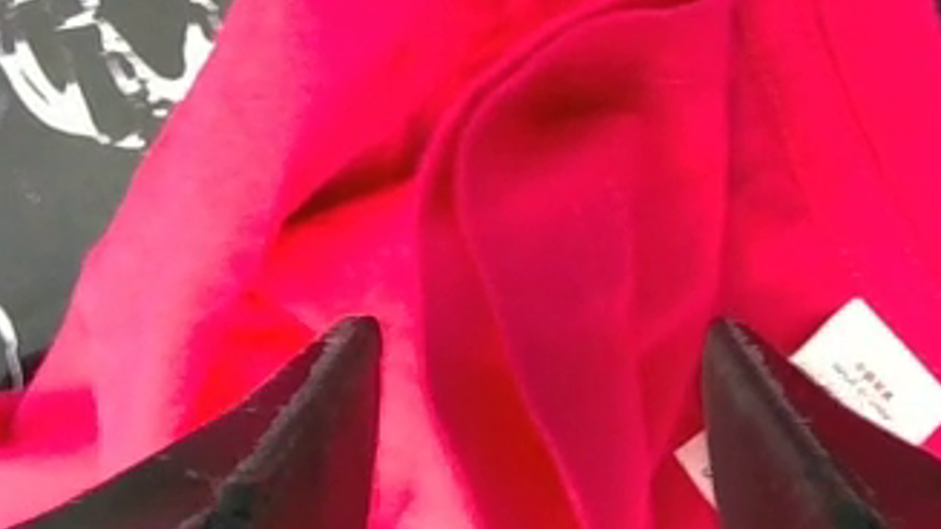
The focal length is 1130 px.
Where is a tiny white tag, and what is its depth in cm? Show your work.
Location: (873, 372)
Edge pixels: (824, 327), (932, 435)
Size in the image = sqrt((932 - 824)^2 + (435 - 327)^2) = 153 px
Actual size: about 2.4 cm
Depth = focal length * actual size / size in the image = 1130 * 2.4 / 153 = 17.7 cm
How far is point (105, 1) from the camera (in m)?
0.219
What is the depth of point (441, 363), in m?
0.146
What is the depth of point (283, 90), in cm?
16.7
